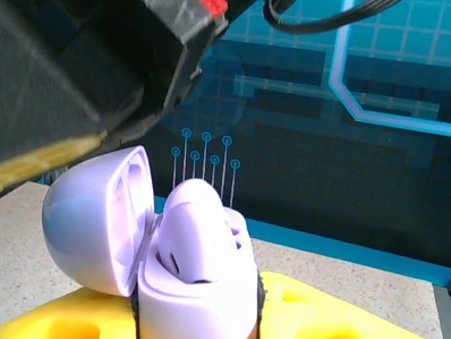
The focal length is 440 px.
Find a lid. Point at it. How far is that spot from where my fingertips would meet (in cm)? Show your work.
Where the fingertips would meet: at (199, 299), depth ≈ 9.3 cm
Lid: at (99, 205), depth ≈ 7.0 cm
Ahead = object depth - fingertip depth = 7.0 - 9.3 = -2.3 cm
Right of the fingertips ≈ -1.6 cm
Down from the fingertips ≈ -2.3 cm
Straight-line distance = √(ahead² + right² + down²) = √((-2.3)² + (-1.6)² + (-2.3)²) = 3.6 cm
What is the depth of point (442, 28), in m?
0.575
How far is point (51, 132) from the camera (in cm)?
9.4
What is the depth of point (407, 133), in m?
0.632
